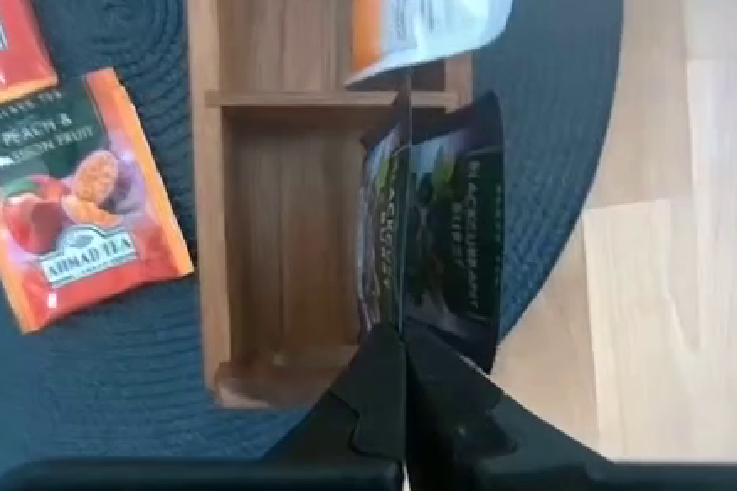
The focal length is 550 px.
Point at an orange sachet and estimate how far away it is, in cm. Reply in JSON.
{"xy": [51, 158], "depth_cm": 18.8}
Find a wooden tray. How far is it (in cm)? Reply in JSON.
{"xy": [280, 120], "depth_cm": 17.2}
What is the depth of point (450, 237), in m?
0.136
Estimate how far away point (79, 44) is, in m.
0.191
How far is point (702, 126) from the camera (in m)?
0.213
